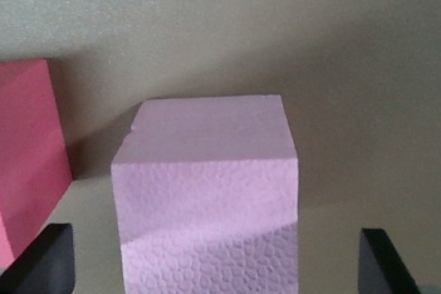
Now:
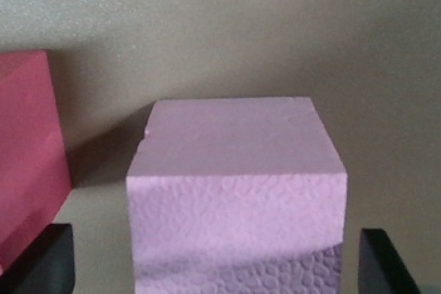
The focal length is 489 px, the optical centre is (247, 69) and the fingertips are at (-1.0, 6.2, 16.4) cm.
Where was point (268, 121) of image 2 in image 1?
[239, 116]
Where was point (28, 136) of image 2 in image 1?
[32, 133]
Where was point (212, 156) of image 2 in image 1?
[186, 146]
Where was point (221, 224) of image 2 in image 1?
[192, 204]
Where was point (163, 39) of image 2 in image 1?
[149, 46]
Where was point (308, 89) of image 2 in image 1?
[278, 87]
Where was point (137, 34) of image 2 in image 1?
[125, 42]
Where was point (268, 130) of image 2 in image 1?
[237, 123]
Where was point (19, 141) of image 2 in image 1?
[24, 137]
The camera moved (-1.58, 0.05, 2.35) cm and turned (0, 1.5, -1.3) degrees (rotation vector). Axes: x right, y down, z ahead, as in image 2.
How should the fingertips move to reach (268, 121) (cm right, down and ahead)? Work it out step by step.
Match in image 1: (239, 116)
Lens distortion: small
Without the rotation = (239, 116) rotated by (0, -1.5, 1.3) degrees = (225, 116)
Disparity in x = 225 - 268 = -43 px
Pixels from centre = 225 - 247 = -22 px
Depth = (focal length * move right - pixels from centre * move ahead) / disparity = (489 * (-1.58) - (-22) * 2.35) / (-43) = (-772.62 - (-51.7)) / (-43) = -720.92 / (-43) = 16.8 cm
Right of the camera = (x - centre x) * depth / focal length = (268 - 247) * 16.8 / 489 = 0.7 cm
Down from the camera = (y - centre y) * depth / focal length = (121 - 69) * 16.8 / 489 = 1.8 cm
From the fingertips = (right, down, depth) - fingertips = (0.7, 1.8, 16.8) - (-1.0, 6.2, 16.4) = (1.7, -4.4, 0.4) cm
Is that point where the fingertips would close? no
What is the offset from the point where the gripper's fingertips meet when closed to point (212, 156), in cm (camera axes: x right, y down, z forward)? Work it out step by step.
Match in image 1: (186, 146)
Lens distortion: small
Without the rotation = (186, 146) rotated by (0, -1.5, 1.3) degrees = (171, 145)
Disparity in x = 171 - 212 = -41 px
Pixels from centre = 171 - 247 = -76 px
Depth = (focal length * move right - pixels from centre * move ahead) / disparity = (489 * (-1.58) - (-76) * 2.35) / (-41) = (-772.62 - (-178.6)) / (-41) = -594.02 / (-41) = 14.5 cm
Right of the camera = (x - centre x) * depth / focal length = (212 - 247) * 14.5 / 489 = -1.0 cm
Down from the camera = (y - centre y) * depth / focal length = (156 - 69) * 14.5 / 489 = 2.6 cm
From the fingertips = (right, down, depth) - fingertips = (-1.0, 2.6, 14.5) - (-1.0, 6.2, 16.4) = (0.0, -3.6, -1.9) cm
Is that point where the fingertips would close? no
